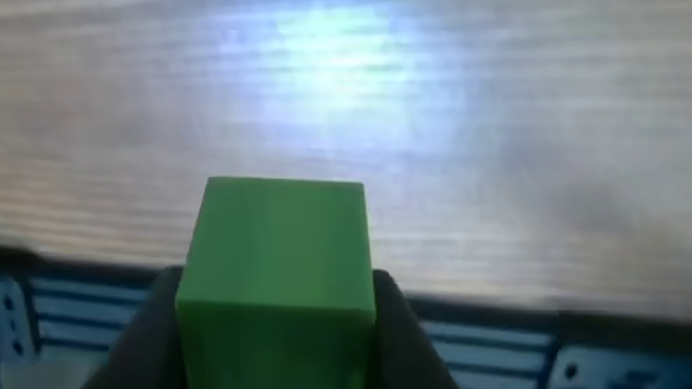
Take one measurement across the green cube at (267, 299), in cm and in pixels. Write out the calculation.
Real span ~ 2.6 cm
Opposite edges: (178, 295), (374, 304)
Span in the image = sqrt((374 - 178)**2 + (304 - 295)**2) = 196 px
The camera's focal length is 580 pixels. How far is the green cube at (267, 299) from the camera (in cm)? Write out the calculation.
Depth = focal length * real span / span in the image = 580 * 2.6 / 196 = 7.7 cm
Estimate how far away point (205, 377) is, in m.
0.08
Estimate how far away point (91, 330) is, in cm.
35.8
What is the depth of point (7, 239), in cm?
35.9
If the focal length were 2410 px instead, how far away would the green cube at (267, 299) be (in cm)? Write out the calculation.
Depth = focal length * real span / span in the image = 2410 * 2.6 / 196 = 32.0 cm
